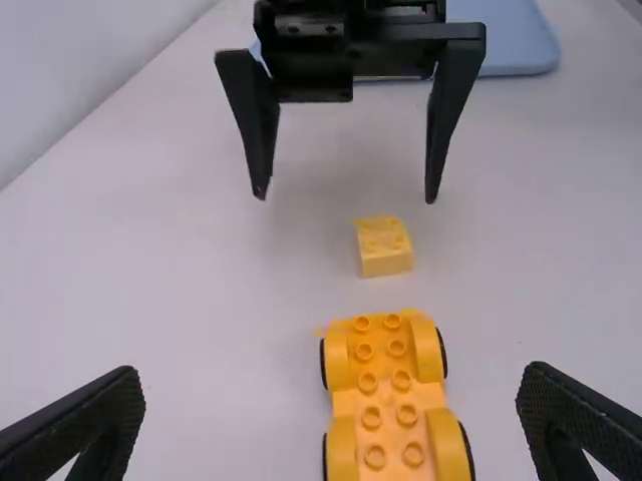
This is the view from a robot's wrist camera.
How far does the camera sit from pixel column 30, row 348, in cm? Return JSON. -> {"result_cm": 25.0}
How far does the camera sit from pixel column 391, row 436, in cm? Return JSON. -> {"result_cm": 16.6}
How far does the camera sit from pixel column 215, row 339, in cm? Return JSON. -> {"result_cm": 23.7}
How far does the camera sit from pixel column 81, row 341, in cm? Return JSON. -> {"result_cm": 24.8}
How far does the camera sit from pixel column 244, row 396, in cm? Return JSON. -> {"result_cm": 21.0}
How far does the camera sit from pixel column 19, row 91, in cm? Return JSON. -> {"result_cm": 42.5}
